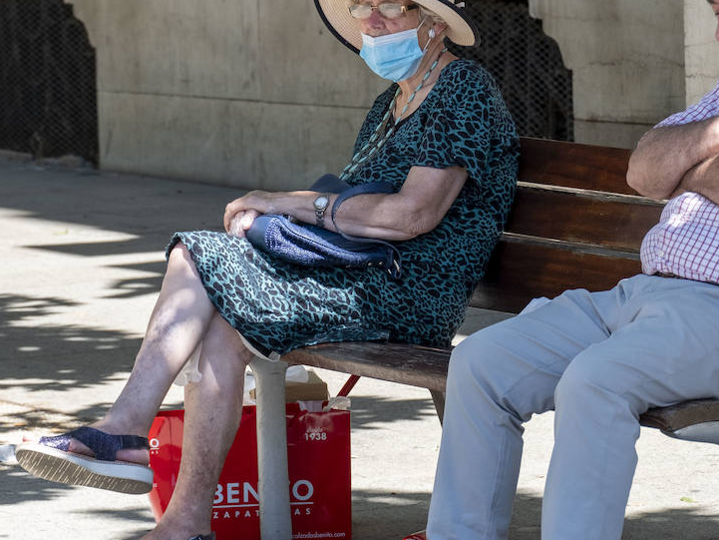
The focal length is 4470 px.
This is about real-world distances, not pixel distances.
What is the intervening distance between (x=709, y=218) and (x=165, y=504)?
205 centimetres

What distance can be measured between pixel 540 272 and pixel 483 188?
29cm

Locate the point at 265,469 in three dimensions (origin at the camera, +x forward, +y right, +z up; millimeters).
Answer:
(10789, -226, -481)

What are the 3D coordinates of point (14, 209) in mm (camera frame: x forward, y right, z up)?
(24188, -1864, 329)

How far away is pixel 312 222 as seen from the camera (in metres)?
10.6

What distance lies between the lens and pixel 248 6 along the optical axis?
25021 millimetres

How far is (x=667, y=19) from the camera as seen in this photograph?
20661 mm

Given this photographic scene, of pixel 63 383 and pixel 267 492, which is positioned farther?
pixel 63 383

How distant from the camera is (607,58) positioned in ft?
69.9

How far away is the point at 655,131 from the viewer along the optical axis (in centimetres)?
944

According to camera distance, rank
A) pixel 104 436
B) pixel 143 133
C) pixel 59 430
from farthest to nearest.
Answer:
pixel 143 133, pixel 59 430, pixel 104 436

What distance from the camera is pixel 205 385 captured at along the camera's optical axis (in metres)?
10.2

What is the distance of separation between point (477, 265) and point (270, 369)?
558mm

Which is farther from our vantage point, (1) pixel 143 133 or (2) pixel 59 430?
(1) pixel 143 133

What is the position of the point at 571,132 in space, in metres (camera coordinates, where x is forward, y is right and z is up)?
(22.15, 1.05, 0.68)

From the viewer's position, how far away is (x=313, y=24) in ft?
79.4

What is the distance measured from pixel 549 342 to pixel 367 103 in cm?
1448

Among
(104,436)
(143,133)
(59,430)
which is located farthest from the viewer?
(143,133)

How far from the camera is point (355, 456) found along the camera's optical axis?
12849 mm

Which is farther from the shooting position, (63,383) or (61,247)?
(61,247)

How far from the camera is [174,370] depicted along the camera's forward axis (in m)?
10.2

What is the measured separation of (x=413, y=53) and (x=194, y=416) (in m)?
1.11

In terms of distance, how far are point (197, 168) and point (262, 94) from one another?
1.25 metres
